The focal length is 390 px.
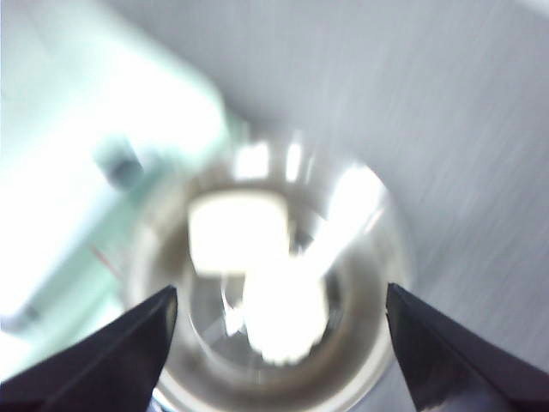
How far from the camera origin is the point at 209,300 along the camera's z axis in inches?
9.90

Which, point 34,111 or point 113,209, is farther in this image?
point 34,111

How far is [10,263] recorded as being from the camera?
8.47 inches

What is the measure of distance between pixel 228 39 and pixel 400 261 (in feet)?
1.044

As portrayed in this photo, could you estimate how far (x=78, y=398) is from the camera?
0.239ft

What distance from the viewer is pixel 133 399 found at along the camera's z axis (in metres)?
0.094

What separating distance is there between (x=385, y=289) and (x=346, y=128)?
0.221 meters

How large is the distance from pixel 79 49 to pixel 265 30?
0.645ft

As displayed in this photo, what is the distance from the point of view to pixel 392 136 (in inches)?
15.55

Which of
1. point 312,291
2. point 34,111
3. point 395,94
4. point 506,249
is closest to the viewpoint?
point 312,291

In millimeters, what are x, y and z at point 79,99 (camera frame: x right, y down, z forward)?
(-150, -79, 289)

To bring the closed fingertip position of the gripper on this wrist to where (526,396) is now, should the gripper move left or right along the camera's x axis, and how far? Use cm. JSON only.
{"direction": "right", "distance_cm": 4.1}

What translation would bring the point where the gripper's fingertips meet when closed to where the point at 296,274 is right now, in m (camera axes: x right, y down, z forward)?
(0.008, 0.011, 0.104)

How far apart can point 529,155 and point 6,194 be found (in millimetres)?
458

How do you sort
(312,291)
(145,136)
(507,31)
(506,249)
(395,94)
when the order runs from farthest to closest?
(507,31), (395,94), (506,249), (145,136), (312,291)

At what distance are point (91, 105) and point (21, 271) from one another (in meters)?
0.133

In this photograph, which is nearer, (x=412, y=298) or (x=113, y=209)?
(x=412, y=298)

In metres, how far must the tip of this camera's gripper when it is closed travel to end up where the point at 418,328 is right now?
0.042

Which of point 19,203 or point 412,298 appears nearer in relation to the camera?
point 412,298

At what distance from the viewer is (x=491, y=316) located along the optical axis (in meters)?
0.343

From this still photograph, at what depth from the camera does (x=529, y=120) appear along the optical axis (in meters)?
0.405

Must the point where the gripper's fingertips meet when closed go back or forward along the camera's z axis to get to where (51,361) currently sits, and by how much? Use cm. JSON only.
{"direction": "back", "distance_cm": 4.4}

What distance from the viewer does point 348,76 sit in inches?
16.20

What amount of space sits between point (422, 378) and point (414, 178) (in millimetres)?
308

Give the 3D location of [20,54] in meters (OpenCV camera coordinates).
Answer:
(-0.201, -0.116, 0.298)

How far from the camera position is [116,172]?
0.232 m

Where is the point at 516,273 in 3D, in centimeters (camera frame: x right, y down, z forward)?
(21.5, 6.3, 35.5)
